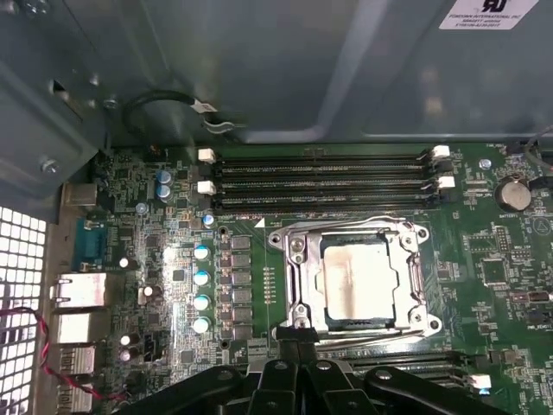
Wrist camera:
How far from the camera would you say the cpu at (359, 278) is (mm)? 205 millimetres
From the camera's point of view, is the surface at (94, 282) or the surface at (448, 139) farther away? The surface at (448, 139)
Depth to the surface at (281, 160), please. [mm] 225 millimetres
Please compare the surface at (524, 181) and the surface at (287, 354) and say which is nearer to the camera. The surface at (287, 354)
